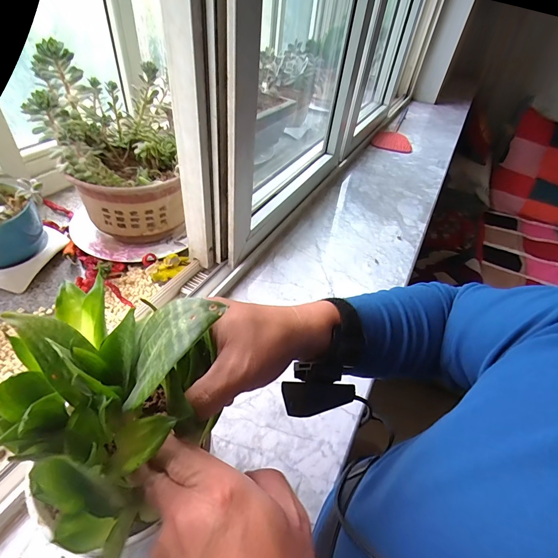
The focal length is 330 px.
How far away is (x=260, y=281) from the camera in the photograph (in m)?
0.580

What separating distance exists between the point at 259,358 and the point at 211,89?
0.332m

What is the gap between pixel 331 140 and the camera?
0.882m

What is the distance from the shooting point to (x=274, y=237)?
678mm

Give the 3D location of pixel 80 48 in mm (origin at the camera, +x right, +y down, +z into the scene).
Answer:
(-477, -555, 792)

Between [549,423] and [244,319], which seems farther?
[244,319]

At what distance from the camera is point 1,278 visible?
1.712 ft

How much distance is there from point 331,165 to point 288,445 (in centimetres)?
76.4

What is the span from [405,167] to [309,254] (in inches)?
22.99

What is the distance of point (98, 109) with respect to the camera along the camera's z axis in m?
0.598

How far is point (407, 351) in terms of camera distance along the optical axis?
1.011ft

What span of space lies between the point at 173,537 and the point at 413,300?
0.889ft

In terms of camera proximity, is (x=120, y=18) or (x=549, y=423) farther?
(x=120, y=18)

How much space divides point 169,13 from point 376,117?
3.528 ft

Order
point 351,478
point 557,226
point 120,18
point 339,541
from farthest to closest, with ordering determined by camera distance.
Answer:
point 557,226 → point 120,18 → point 351,478 → point 339,541

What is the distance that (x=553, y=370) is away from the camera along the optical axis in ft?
0.651

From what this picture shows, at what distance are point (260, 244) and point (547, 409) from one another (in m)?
0.519

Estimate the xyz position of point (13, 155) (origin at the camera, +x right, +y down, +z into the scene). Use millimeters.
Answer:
(-509, -236, 633)

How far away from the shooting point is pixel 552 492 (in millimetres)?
159

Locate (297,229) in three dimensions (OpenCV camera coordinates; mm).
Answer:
(40, -108, 714)

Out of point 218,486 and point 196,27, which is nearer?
point 218,486

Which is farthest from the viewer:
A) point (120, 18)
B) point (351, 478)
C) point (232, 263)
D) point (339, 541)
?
point (120, 18)

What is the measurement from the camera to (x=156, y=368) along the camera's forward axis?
0.585 ft
